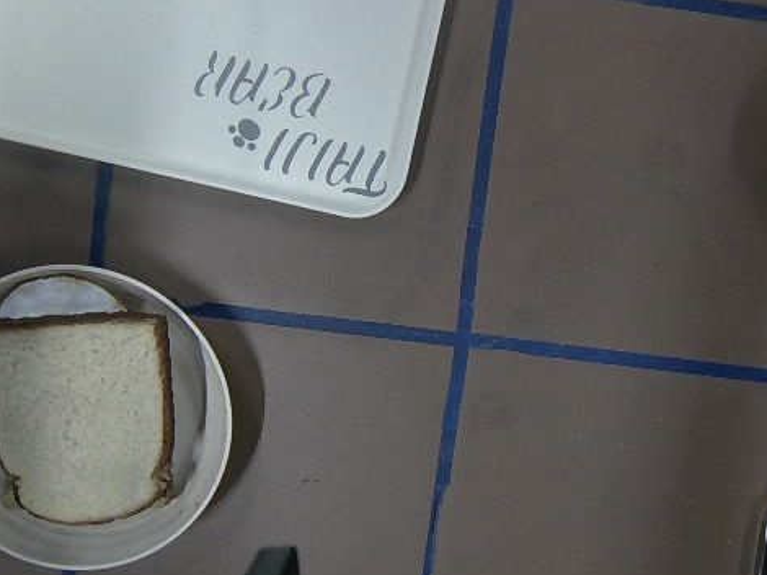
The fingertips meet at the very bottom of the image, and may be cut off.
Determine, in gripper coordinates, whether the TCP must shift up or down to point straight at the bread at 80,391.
down
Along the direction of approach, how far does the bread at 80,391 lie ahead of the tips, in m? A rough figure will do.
0.32 metres
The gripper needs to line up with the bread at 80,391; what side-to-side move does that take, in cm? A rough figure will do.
left 26 centimetres
